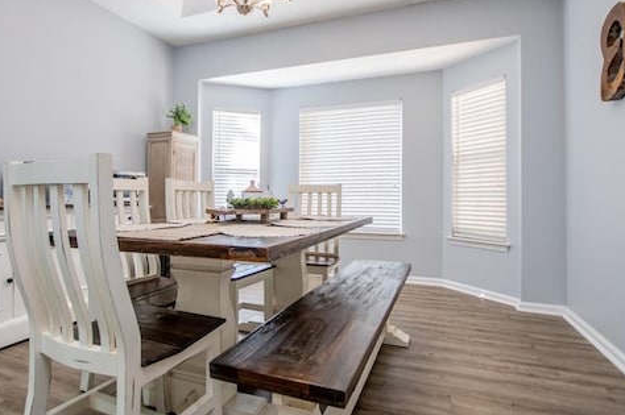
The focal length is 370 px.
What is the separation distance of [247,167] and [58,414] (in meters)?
3.92

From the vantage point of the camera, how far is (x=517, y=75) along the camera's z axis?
139 inches

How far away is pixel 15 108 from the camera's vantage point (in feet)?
8.98

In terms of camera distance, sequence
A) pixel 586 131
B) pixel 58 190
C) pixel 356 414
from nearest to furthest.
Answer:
1. pixel 58 190
2. pixel 356 414
3. pixel 586 131

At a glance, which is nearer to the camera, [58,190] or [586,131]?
[58,190]

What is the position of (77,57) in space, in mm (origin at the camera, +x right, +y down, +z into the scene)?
(-2227, -1421, 3247)

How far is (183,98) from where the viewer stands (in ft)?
15.0

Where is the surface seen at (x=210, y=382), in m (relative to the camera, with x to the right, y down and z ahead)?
(-0.41, 0.70, 1.48)

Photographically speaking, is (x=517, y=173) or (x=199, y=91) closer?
(x=517, y=173)

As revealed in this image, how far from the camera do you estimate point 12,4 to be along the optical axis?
268cm

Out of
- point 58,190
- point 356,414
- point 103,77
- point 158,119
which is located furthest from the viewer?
point 158,119

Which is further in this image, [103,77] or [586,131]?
[103,77]

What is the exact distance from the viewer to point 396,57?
3.91 m

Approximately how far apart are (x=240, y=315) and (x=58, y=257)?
2.26 meters

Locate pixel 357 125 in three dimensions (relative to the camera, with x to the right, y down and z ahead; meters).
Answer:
(0.55, -1.04, 4.71)

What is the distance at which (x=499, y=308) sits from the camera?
350 cm

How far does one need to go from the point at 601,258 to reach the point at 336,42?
9.79 feet

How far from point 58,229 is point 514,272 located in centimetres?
369

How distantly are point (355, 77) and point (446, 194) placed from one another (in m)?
1.77

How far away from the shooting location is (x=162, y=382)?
1618mm

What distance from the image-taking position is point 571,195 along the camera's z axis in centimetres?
321

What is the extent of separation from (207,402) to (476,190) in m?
3.46

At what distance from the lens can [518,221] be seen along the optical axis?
3.58m
